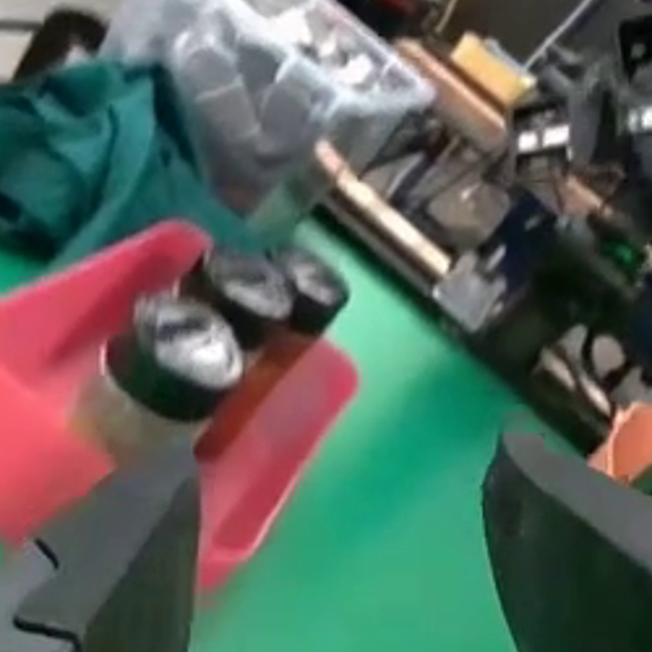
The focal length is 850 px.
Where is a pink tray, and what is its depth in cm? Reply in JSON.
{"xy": [11, 465], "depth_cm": 29.4}
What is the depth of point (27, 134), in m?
0.44
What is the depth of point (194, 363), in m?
0.28
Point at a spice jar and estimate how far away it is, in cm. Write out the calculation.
Position in the image: (168, 374)
Edge pixels: (105, 447), (213, 310)
Span in the image = √((213 - 105)² + (447 - 310)²) = 174 px
Real span ≈ 6.0 cm
Distance from the camera = focal length × real span / span in the image = 850 × 6.0 / 174 = 29.3 cm
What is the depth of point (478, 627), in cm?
45.0
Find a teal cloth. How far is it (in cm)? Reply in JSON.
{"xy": [58, 149], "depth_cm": 44.1}
